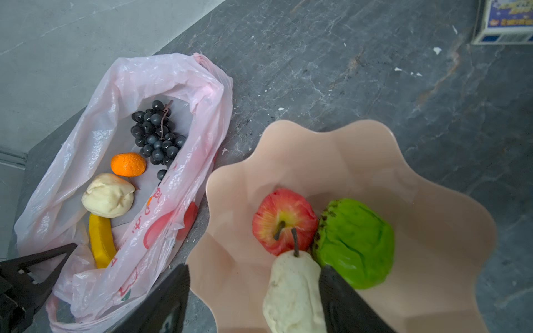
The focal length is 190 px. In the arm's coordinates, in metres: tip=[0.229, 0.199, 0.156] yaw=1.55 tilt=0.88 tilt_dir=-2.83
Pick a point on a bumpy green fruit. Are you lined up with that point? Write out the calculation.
Bumpy green fruit: pixel (356, 242)
Spot straight below the gripper: (285, 259)
Error right in the picture ≈ 0.059 m
Error up in the picture ≈ 0.012 m
Picture right, in the arm's axes = (cos(yaw), sin(yaw)) = (cos(1.55), sin(1.55)) = (0.021, 1.000)
Picture up, in the arm's axes = (-sin(yaw), cos(yaw)) = (-1.000, 0.021)
Move = error right · picture right + error up · picture up = 0.059 · (0.021, 1.000) + 0.012 · (-1.000, 0.021) = (-0.011, 0.059) m
Target = tip + move = (0.229, 0.199) + (-0.011, 0.059) = (0.218, 0.258) m
Length of the move = √((-0.011)² + 0.059²) = 0.060 m
Lined up (within 0.02 m)? 0.060 ≥ 0.02, so no
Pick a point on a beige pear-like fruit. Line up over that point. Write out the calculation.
Beige pear-like fruit: pixel (293, 290)
Spot straight below the gripper: (285, 259)
Error right in the picture ≈ 0.005 m
Error up in the picture ≈ -0.022 m
Picture right, in the arm's axes = (cos(yaw), sin(yaw)) = (cos(1.55), sin(1.55)) = (0.021, 1.000)
Picture up, in the arm's axes = (-sin(yaw), cos(yaw)) = (-1.000, 0.021)
Move = error right · picture right + error up · picture up = 0.005 · (0.021, 1.000) + (-0.022) · (-1.000, 0.021) = (0.022, 0.005) m
Target = tip + move = (0.229, 0.199) + (0.022, 0.005) = (0.251, 0.204) m
Length of the move = √(0.022² + 0.005²) = 0.023 m
Lined up before the move (within 0.02 m)? 0.023 ≥ 0.02, so no
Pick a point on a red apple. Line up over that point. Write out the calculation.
Red apple: pixel (284, 219)
Spot straight below the gripper: (285, 259)
Error right in the picture ≈ -0.001 m
Error up in the picture ≈ 0.032 m
Picture right, in the arm's axes = (cos(yaw), sin(yaw)) = (cos(1.55), sin(1.55)) = (0.021, 1.000)
Picture up, in the arm's axes = (-sin(yaw), cos(yaw)) = (-1.000, 0.021)
Move = error right · picture right + error up · picture up = -0.001 · (0.021, 1.000) + 0.032 · (-1.000, 0.021) = (-0.032, 0.000) m
Target = tip + move = (0.229, 0.199) + (-0.032, 0.000) = (0.197, 0.199) m
Length of the move = √((-0.032)² + 0.000²) = 0.032 m
Lined up before the move (within 0.02 m)? 0.032 ≥ 0.02, so no
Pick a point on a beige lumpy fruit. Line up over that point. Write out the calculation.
Beige lumpy fruit: pixel (108, 194)
Spot straight below the gripper: (285, 259)
Error right in the picture ≈ -0.289 m
Error up in the picture ≈ 0.083 m
Picture right, in the arm's axes = (cos(yaw), sin(yaw)) = (cos(1.55), sin(1.55)) = (0.021, 1.000)
Picture up, in the arm's axes = (-sin(yaw), cos(yaw)) = (-1.000, 0.021)
Move = error right · picture right + error up · picture up = -0.289 · (0.021, 1.000) + 0.083 · (-1.000, 0.021) = (-0.089, -0.287) m
Target = tip + move = (0.229, 0.199) + (-0.089, -0.287) = (0.140, -0.088) m
Length of the move = √((-0.089)² + (-0.287)²) = 0.300 m
Lined up before the move (within 0.02 m)? 0.300 ≥ 0.02, so no
